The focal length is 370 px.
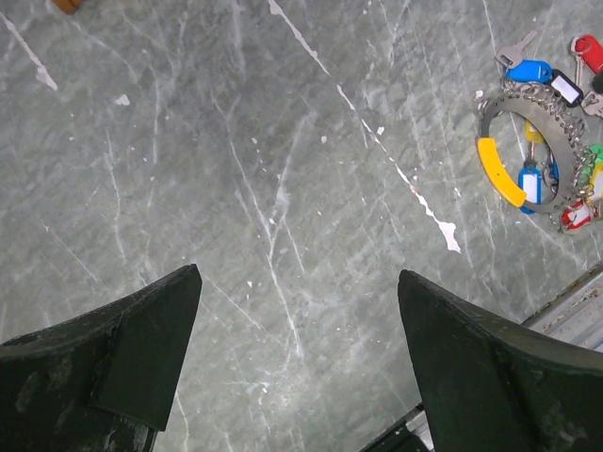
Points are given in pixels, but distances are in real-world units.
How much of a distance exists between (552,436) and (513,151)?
0.388 metres

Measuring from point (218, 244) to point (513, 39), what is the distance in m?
0.375

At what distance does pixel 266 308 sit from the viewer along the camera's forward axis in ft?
1.239

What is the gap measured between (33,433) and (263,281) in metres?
0.312

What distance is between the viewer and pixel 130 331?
0.321ft

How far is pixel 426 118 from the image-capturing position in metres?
0.380

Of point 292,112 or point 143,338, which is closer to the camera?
point 143,338

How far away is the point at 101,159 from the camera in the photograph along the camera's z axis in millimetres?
365

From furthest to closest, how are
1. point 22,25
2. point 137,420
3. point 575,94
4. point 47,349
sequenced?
point 575,94 → point 22,25 → point 137,420 → point 47,349

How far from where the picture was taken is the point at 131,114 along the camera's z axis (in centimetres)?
36.6

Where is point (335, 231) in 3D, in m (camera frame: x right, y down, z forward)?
(0.036, 0.003, 0.379)

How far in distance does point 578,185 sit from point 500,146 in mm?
93

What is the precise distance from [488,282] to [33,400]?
408 mm

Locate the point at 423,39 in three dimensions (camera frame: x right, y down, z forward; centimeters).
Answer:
(12.7, -19.6, 37.8)

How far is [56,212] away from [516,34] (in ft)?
1.663

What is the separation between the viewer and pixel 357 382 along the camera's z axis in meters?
0.385

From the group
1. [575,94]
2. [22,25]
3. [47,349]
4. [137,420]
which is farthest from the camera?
[575,94]

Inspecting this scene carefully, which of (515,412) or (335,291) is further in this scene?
(335,291)

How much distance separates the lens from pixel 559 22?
0.384 metres

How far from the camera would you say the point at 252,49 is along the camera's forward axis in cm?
37.0

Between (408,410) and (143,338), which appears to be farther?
(408,410)

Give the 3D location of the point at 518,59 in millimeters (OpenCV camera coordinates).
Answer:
(226, -175, 378)

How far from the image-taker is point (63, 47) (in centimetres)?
36.1
